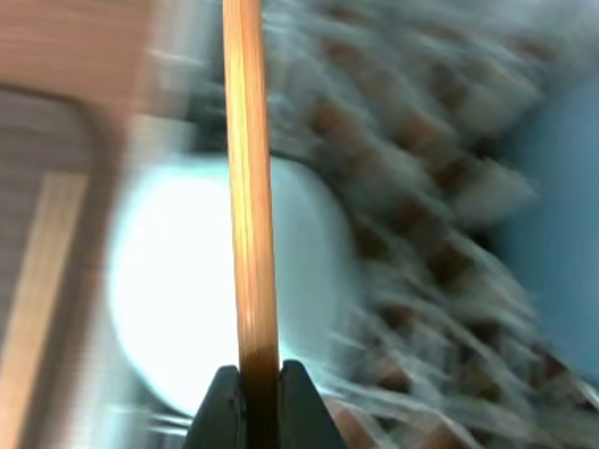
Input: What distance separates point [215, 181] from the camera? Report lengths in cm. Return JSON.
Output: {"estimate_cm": 19.9}
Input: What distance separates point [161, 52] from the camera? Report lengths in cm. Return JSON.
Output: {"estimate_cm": 33.9}
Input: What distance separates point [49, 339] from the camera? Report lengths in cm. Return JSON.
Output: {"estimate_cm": 28.1}
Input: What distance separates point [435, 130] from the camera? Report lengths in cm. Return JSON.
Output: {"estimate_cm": 33.2}
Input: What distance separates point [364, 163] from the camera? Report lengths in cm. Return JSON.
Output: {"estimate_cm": 32.1}
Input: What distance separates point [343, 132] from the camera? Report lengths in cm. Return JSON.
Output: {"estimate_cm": 32.5}
